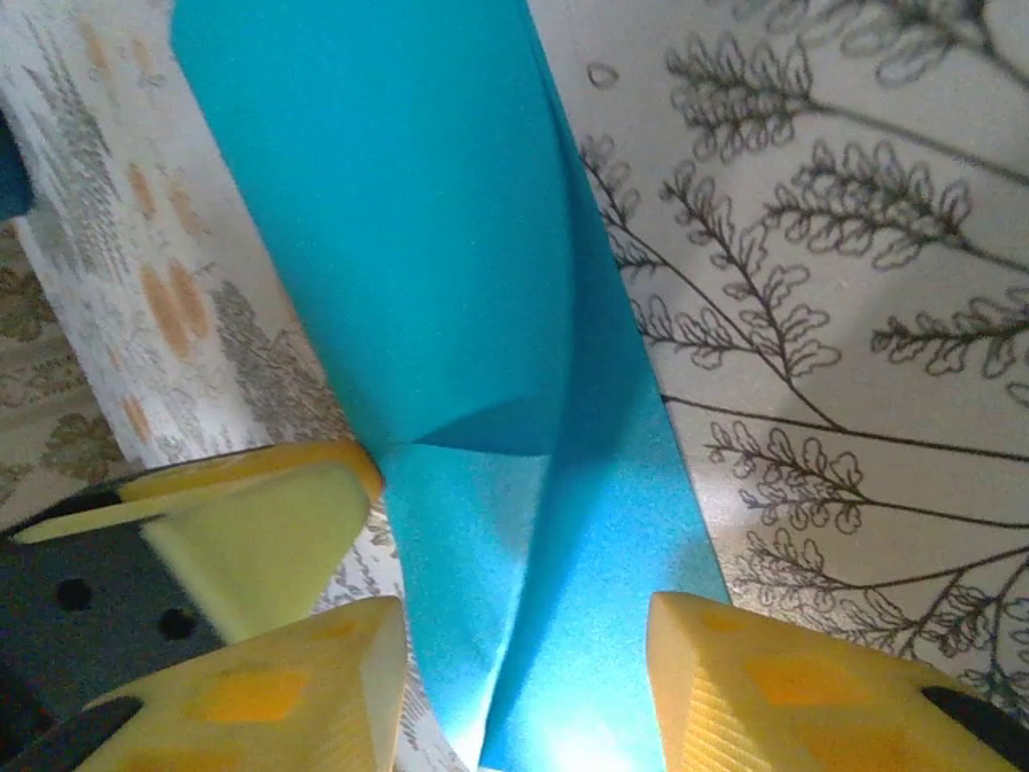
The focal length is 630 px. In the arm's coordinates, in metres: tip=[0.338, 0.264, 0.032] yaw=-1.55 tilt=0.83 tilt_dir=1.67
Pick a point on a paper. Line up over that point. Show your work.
Paper: pixel (436, 259)
Spot straight below the gripper: (603, 565)
Error right in the image ≈ -0.038 m
Error up in the image ≈ 0.044 m
Image right, in the arm's axes = (cos(yaw), sin(yaw)) = (cos(-1.55), sin(-1.55)) = (0.021, -1.000)
Image up, in the arm's axes = (-sin(yaw), cos(yaw)) = (1.000, 0.021)
Move = error right × image right + error up × image up = -0.038 × (0.021, -1.000) + 0.044 × (1.000, 0.021) = (0.043, 0.039) m
Target = tip + move = (0.338, 0.264) + (0.043, 0.039) = (0.381, 0.303) m
Length of the move = √(0.043² + 0.039²) = 0.058 m
Lined up already (within 0.02 m)? 0.058 ≥ 0.02, so no
